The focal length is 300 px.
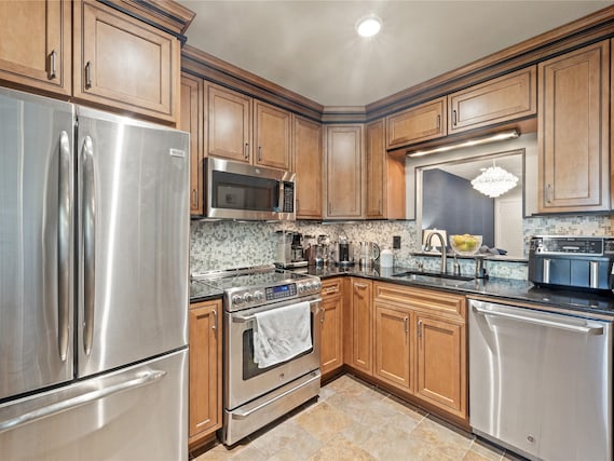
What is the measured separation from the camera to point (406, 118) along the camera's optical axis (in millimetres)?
2666

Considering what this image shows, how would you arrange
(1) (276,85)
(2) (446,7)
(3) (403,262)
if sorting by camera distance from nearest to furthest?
(2) (446,7) → (1) (276,85) → (3) (403,262)

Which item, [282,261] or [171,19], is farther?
[282,261]

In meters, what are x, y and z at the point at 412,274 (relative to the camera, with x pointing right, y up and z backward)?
(0.98, -0.41, -2.75)

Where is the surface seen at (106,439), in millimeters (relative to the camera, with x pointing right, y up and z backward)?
(-893, -934, -1384)

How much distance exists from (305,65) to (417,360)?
2.34m

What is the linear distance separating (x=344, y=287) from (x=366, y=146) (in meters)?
1.43

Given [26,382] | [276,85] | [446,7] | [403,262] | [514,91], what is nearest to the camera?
[26,382]

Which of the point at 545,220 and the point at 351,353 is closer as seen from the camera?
the point at 545,220

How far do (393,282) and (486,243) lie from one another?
0.87 m

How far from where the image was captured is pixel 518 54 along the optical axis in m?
1.96

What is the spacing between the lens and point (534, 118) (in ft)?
6.40

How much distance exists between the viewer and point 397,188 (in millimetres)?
2969

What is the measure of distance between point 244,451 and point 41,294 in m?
1.44

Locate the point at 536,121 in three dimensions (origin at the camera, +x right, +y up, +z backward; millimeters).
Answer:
(1550, 734, -1974)

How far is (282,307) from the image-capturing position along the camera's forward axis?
214cm

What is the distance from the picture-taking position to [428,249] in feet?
9.33

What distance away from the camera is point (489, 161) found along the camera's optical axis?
2.44m

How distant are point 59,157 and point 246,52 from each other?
1.40 m

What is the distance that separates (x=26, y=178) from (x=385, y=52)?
2092 millimetres

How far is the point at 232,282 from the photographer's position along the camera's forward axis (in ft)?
7.39

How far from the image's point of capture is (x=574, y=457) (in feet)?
4.92

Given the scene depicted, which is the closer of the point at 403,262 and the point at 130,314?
the point at 130,314
